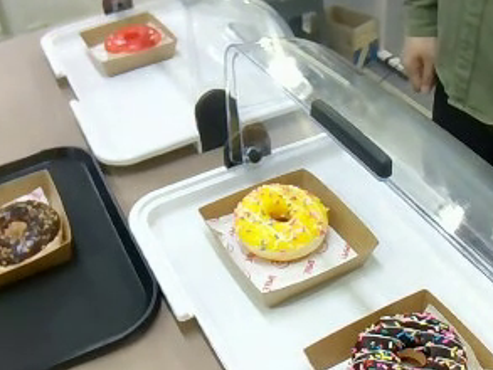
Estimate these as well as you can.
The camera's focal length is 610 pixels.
For the yellow donut at (281,222), the width is nine centimetres.
Of the two, the yellow donut at (281,222) and the red-glazed donut at (137,37), the one nearest the camera is the yellow donut.
The yellow donut at (281,222) lies at a distance from the red-glazed donut at (137,37) of about fifty centimetres.
